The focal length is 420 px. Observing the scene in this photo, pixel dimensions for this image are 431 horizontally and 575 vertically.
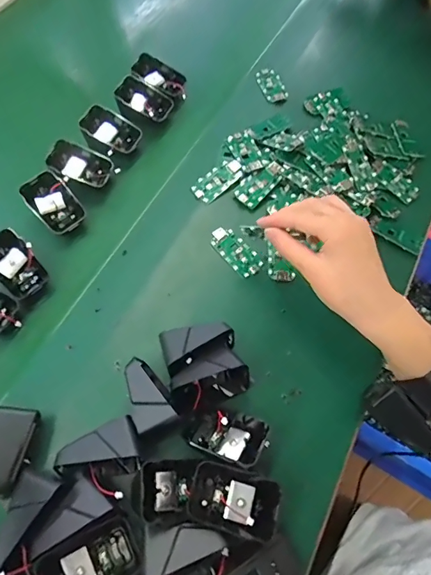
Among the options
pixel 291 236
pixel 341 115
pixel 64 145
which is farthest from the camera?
pixel 341 115

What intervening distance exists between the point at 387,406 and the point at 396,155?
32.0 cm

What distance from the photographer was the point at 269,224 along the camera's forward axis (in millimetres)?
391

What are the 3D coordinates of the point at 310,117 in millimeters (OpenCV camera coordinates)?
(125, -223, 556)

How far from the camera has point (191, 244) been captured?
46.3cm

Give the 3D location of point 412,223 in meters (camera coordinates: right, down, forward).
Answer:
(0.231, -0.075, 0.496)

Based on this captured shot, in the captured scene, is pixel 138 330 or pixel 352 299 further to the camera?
pixel 138 330

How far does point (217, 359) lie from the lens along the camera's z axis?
0.369m

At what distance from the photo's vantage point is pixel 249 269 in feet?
1.483

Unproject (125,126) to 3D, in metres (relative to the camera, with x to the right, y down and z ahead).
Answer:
(-0.110, -0.197, 0.519)

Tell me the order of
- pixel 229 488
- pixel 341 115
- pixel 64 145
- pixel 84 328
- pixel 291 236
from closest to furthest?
pixel 229 488, pixel 291 236, pixel 84 328, pixel 64 145, pixel 341 115

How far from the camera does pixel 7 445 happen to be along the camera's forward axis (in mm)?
331

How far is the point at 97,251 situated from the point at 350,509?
0.392 meters

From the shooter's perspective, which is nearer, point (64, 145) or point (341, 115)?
point (64, 145)

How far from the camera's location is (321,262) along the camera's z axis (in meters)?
0.365

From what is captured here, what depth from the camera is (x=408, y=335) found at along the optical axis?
361 millimetres

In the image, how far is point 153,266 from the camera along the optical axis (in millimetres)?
452

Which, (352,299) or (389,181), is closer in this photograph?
(352,299)

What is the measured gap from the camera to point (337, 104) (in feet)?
1.850

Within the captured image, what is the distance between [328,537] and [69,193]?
1.485 ft

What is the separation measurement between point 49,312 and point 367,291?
1.013ft

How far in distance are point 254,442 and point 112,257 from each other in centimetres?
23.8

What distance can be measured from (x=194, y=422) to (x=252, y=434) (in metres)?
0.054
